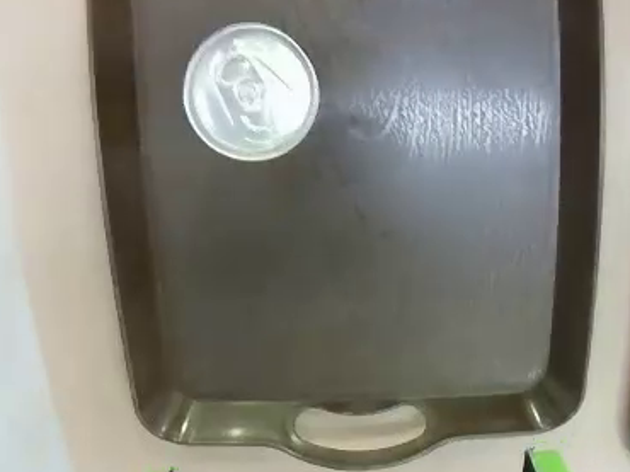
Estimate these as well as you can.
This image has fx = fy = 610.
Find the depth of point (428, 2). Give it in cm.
32.9

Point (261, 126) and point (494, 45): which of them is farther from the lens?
point (494, 45)

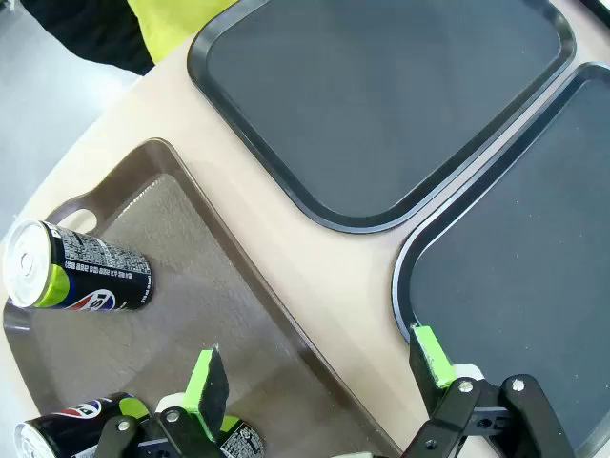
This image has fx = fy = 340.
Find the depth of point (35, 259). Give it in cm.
14.6

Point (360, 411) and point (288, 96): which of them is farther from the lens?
point (288, 96)

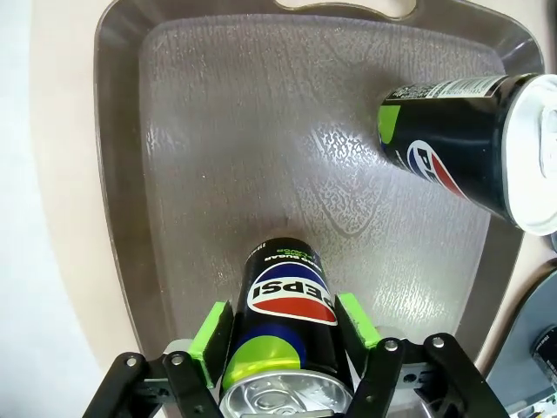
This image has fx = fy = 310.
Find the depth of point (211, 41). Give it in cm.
15.7

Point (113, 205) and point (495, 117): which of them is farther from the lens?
point (113, 205)

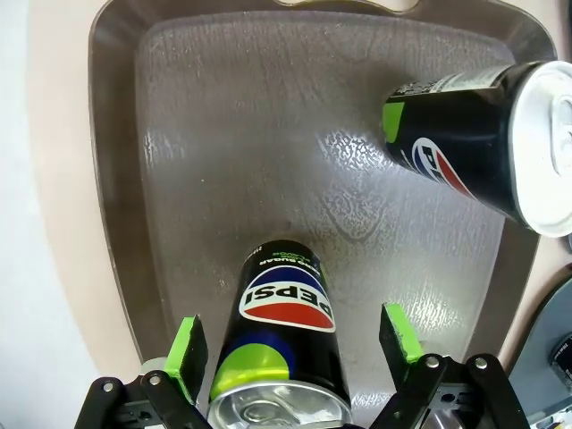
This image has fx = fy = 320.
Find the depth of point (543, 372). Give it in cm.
27.7

